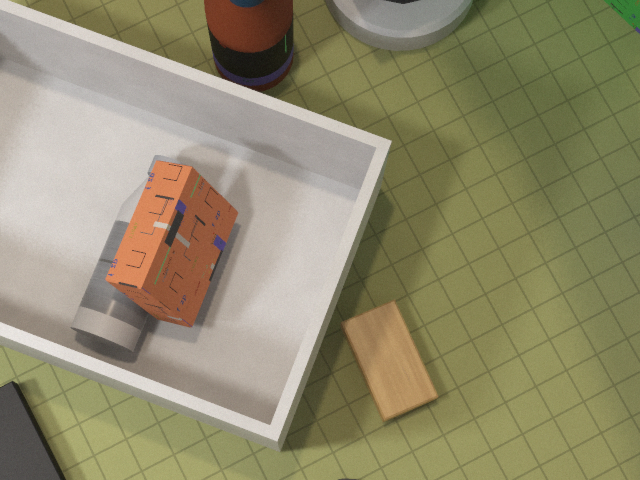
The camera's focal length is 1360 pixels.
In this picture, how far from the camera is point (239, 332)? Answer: 37.1 in
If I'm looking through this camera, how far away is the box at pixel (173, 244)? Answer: 34.4 in
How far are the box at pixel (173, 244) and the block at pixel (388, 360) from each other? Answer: 6.7 in
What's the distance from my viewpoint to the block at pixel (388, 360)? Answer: 36.3 in
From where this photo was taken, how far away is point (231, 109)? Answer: 35.0 in
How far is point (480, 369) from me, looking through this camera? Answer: 37.1 in
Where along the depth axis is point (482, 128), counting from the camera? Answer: 38.5 in
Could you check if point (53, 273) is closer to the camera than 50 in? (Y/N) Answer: Y
